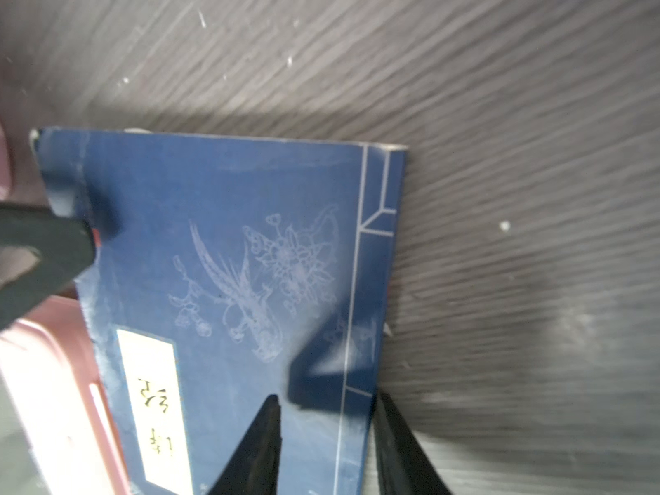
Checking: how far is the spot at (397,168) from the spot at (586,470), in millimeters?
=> 90 millimeters
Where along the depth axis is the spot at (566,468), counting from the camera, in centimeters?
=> 7.5 centimeters
